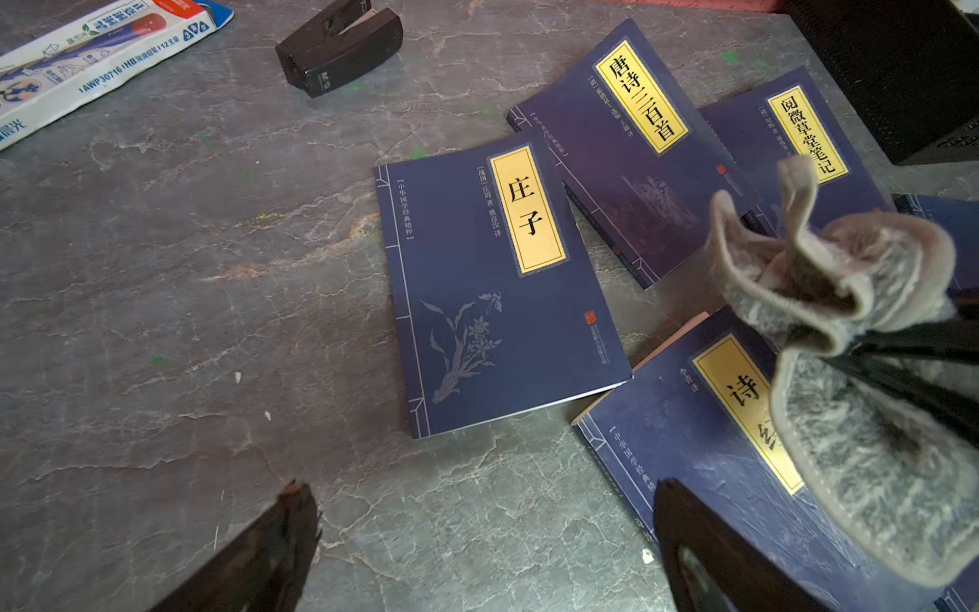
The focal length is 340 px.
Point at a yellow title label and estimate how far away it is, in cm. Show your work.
Position in the image: (790, 105)
Edges: (783, 92), (833, 179)
Span in the image = sqrt((833 - 783)**2 + (179 - 92)**2) = 100 px
True span ~ 9.2 cm
Depth = focal length * true span / span in the image = 340 * 9.2 / 100 = 31.3 cm
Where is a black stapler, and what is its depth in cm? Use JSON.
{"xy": [348, 39], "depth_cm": 27.8}
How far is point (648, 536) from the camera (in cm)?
20.4
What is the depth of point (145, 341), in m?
0.20
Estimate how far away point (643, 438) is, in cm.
21.3
